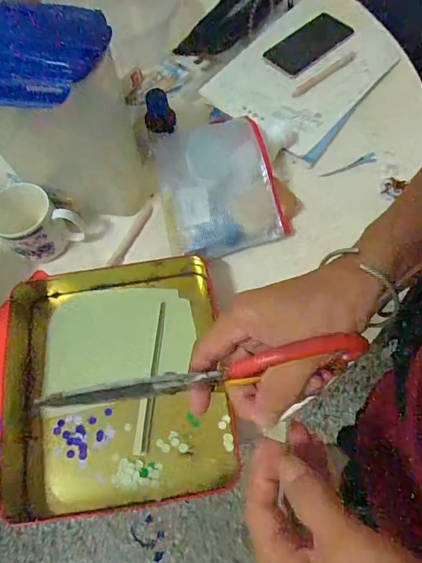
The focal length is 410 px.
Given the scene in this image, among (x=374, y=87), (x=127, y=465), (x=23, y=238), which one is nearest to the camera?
(x=127, y=465)

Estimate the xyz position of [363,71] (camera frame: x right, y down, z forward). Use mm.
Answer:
(251, -345, 681)

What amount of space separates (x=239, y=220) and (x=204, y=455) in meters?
0.289

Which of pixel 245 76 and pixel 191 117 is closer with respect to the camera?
pixel 191 117

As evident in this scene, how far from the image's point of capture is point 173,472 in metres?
0.449

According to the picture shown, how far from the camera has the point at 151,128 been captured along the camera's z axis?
0.576m

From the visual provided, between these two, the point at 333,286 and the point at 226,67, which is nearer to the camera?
the point at 333,286

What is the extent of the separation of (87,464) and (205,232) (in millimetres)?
306

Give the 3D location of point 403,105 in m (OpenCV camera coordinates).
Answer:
(0.303, -0.276, 0.651)

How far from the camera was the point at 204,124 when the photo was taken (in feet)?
1.974

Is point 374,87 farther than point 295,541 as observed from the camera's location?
Yes

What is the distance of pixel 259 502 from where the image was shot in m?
0.262

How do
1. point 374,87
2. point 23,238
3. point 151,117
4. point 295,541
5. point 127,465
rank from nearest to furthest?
point 295,541
point 127,465
point 23,238
point 151,117
point 374,87

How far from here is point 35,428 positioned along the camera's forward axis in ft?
1.532

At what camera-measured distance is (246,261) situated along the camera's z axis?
22.06 inches

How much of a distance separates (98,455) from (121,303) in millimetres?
182

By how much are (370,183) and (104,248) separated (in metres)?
0.394

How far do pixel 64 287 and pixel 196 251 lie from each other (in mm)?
180

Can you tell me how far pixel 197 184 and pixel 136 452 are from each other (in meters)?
0.338

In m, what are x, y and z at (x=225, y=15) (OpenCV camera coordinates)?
(0.025, -0.446, 0.697)

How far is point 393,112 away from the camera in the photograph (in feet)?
2.121

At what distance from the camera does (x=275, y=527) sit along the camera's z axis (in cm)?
24.8

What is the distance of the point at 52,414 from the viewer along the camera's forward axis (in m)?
0.475
